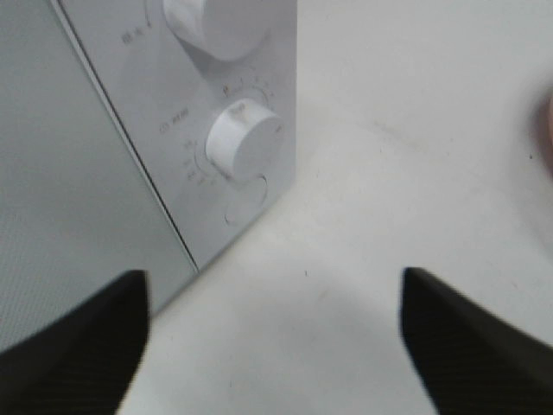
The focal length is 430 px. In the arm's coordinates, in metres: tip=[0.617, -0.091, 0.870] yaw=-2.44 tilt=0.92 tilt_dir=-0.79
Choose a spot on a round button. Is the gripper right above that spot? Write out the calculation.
Round button: pixel (244, 201)
Going straight down, the gripper lands at: (292, 380)
Gap right in the picture: about -0.027 m
Gap up in the picture: about 0.098 m
Picture right, in the arm's axes = (cos(yaw), sin(yaw)) = (cos(-2.44), sin(-2.44)) = (-0.764, -0.645)
Picture up, in the arm's axes = (-sin(yaw), cos(yaw)) = (0.645, -0.764)
Move = gap right * picture right + gap up * picture up = -0.027 * (-0.764, -0.645) + 0.098 * (0.645, -0.764) = (0.084, -0.057) m
Goal = tip + move = (0.617, -0.091) + (0.084, -0.057) = (0.701, -0.148) m
Length of the move = sqrt(0.084^2 + (-0.057)^2) = 0.102 m
Lined up (within 0.02 m)? 0.102 >= 0.02, so no
